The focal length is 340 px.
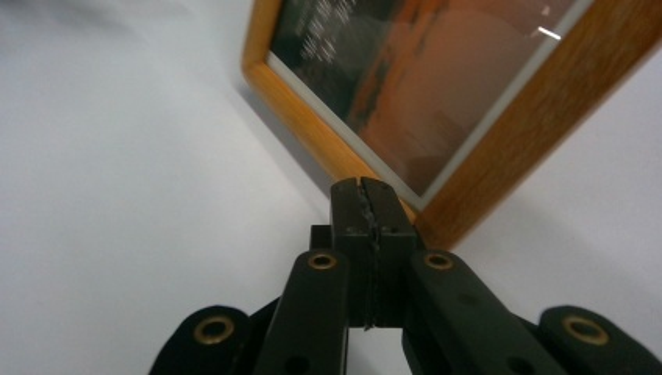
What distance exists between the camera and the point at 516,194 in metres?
0.136

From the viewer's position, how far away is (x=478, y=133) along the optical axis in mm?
93

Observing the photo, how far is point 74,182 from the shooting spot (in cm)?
13.7

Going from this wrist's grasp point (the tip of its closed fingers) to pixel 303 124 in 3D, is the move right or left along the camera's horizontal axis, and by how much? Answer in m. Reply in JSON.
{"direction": "left", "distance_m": 0.019}

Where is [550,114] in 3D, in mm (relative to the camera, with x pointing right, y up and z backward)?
(50, 16, -76)

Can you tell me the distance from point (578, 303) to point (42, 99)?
23.9cm

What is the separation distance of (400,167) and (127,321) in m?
0.101

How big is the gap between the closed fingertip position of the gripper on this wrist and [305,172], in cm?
3.8

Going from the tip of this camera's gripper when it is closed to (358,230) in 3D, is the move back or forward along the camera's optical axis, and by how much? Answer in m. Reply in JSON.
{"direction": "back", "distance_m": 0.037}

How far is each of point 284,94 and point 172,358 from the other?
0.114 m

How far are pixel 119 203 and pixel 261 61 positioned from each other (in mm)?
84

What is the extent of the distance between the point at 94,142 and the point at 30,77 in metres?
0.060

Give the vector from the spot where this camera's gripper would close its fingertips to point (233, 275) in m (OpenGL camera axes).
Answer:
(-0.043, -0.025, -0.007)

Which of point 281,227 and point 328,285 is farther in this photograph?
point 281,227

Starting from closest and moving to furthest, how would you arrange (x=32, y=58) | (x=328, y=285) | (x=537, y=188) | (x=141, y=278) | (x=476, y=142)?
1. (x=328, y=285)
2. (x=476, y=142)
3. (x=141, y=278)
4. (x=537, y=188)
5. (x=32, y=58)

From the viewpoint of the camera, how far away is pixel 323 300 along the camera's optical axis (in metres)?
0.058

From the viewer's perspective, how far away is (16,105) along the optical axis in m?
0.157

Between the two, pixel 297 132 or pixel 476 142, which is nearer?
pixel 476 142

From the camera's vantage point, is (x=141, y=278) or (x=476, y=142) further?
(x=141, y=278)

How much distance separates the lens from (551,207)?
134 millimetres

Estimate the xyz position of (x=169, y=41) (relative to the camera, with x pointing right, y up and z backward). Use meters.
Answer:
(-0.088, 0.080, -0.185)

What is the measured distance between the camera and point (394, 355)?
0.105m

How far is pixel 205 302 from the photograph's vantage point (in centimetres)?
11.4

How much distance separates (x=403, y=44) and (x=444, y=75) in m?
0.018

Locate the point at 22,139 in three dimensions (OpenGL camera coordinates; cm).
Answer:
(-13.4, 2.1, -14.7)

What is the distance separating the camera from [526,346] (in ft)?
0.158

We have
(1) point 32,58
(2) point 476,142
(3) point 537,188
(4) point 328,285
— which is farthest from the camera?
(1) point 32,58
